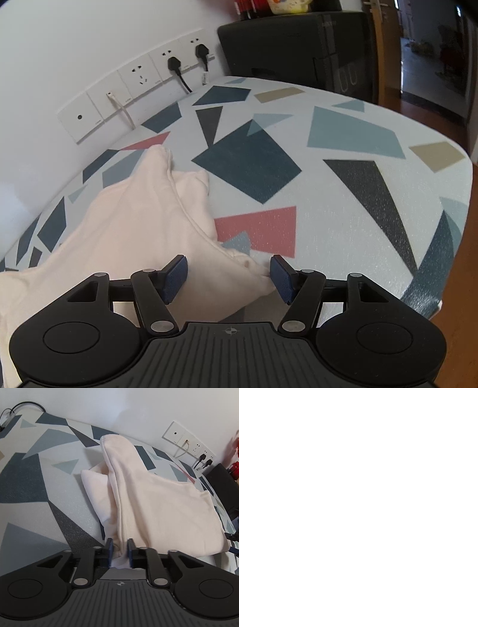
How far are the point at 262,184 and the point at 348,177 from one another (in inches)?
3.68

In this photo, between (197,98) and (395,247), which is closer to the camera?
(395,247)

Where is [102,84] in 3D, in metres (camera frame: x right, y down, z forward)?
(-0.282, -0.278, 0.392)

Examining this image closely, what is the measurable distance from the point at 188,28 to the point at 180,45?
0.187 ft

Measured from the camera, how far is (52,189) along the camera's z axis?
1.396 ft

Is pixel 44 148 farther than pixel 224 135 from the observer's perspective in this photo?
Yes

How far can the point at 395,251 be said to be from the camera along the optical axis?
0.466 ft

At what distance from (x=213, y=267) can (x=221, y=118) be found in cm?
29.8

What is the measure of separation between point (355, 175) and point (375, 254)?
9.3 cm

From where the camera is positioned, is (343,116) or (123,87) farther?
(123,87)

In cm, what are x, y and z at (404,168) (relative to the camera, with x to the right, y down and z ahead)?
(19.6, -4.3, 18.6)

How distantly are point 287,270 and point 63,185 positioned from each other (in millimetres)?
556

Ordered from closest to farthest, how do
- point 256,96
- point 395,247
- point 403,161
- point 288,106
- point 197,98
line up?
point 395,247, point 403,161, point 288,106, point 256,96, point 197,98

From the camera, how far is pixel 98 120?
42.8cm

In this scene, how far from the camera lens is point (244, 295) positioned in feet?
0.438

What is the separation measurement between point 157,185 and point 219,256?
10.8cm

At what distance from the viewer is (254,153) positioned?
276 millimetres

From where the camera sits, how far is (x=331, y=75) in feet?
1.143

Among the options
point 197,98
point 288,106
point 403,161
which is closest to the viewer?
point 403,161

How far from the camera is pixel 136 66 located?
16.38 inches

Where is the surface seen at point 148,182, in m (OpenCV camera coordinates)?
(-0.081, -0.025, 0.218)

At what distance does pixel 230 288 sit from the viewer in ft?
0.440

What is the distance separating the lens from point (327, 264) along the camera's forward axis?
15.9cm
